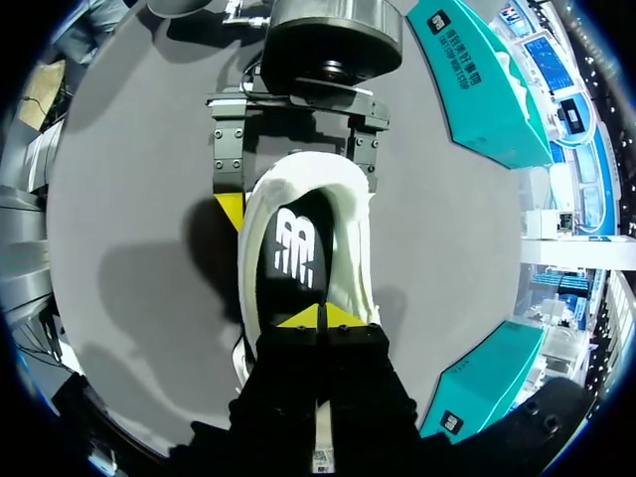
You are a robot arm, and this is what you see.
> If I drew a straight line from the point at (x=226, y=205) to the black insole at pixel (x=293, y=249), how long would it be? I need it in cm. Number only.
5.9
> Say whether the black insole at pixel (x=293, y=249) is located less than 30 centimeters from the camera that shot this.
Yes
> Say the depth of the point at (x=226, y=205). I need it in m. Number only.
0.132
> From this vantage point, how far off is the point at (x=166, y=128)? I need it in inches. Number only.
6.0
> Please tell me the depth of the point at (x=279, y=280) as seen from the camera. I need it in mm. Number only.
153
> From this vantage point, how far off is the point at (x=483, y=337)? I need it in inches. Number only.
12.7
